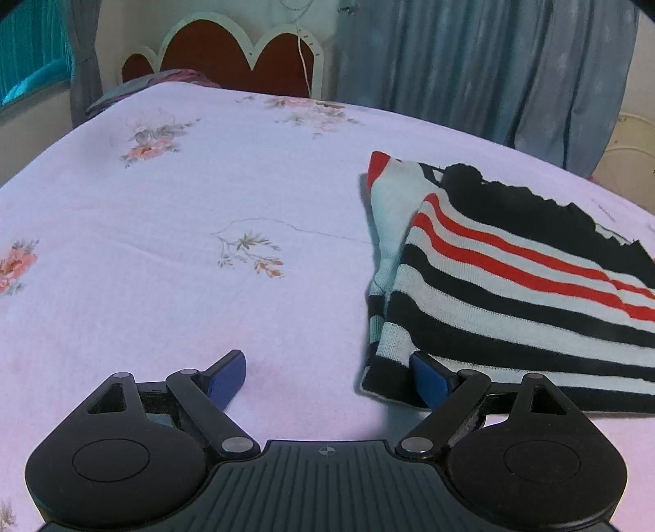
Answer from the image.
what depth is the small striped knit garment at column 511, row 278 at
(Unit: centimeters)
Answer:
19.0 cm
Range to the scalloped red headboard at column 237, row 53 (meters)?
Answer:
1.282 m
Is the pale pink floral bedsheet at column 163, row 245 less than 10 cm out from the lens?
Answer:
no
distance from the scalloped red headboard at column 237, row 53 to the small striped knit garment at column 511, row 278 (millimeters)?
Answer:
1796 mm
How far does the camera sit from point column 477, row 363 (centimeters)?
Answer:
14.4 cm
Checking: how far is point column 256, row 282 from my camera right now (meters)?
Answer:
0.187 m
